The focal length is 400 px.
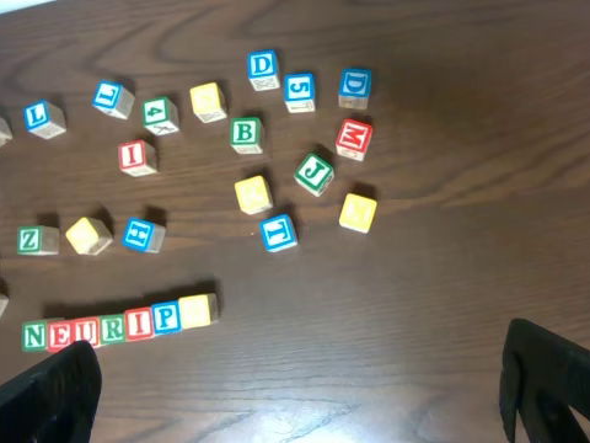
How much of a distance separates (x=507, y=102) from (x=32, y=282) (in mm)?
568

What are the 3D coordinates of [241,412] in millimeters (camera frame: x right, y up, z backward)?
(-55, -197, -411)

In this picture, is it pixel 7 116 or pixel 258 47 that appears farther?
pixel 7 116

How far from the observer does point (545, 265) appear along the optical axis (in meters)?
0.391

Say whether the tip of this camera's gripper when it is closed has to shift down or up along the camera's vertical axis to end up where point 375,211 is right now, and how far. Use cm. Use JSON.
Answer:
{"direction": "up", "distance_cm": 4.5}

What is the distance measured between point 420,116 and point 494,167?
0.303 feet

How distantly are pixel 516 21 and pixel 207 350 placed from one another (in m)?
0.484

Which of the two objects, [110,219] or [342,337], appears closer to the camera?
[342,337]

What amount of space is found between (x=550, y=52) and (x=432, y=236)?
232 millimetres

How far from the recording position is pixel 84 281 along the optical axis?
453 millimetres

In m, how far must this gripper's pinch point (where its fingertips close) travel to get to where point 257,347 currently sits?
0.339

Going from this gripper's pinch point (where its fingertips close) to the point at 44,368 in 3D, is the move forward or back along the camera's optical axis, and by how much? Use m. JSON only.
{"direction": "back", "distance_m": 0.017}

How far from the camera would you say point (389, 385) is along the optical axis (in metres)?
0.395

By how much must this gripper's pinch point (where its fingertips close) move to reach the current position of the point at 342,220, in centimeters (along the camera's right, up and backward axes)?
(4.8, 3.5, -29.8)

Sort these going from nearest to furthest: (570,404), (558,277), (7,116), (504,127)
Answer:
(570,404)
(558,277)
(504,127)
(7,116)

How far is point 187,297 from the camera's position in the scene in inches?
15.93

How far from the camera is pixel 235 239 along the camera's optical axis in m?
0.436

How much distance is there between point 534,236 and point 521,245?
15mm

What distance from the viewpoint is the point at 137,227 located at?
16.57 inches

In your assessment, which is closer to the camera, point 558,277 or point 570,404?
point 570,404

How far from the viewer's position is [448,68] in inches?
16.95

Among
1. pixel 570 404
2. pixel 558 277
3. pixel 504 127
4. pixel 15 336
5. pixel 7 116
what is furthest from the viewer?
pixel 7 116

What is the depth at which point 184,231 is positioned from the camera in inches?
17.52

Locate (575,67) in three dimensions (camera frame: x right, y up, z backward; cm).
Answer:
(29.1, 16.0, -41.3)

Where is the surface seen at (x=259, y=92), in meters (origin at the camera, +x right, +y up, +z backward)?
(-0.040, 0.147, -0.456)

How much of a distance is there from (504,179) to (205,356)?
360mm

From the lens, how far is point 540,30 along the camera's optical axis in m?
0.423
